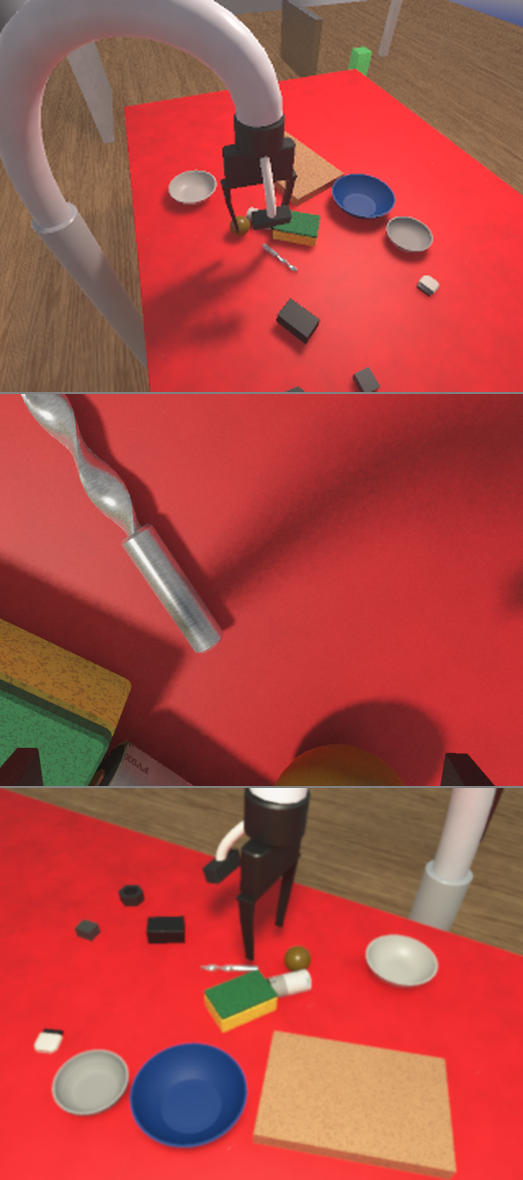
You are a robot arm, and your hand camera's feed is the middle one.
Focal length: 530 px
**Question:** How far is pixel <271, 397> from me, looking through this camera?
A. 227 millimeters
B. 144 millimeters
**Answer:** B

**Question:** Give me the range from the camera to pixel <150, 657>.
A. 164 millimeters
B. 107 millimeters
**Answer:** A

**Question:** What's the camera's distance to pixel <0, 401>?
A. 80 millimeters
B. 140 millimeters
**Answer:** B

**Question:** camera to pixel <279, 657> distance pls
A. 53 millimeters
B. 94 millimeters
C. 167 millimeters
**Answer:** C

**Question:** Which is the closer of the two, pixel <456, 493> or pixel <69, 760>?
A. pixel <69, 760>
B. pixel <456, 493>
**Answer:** A

